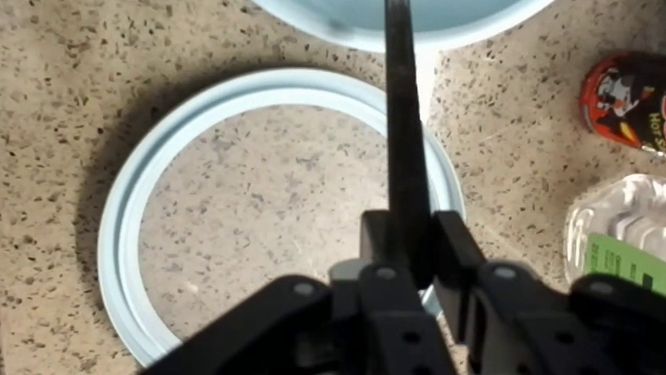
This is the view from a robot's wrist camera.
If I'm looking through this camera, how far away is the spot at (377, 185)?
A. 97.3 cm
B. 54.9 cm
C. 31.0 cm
C
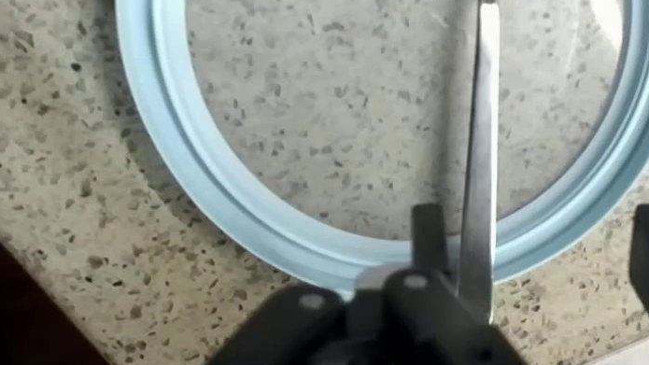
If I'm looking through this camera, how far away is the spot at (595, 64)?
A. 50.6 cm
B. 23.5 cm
B
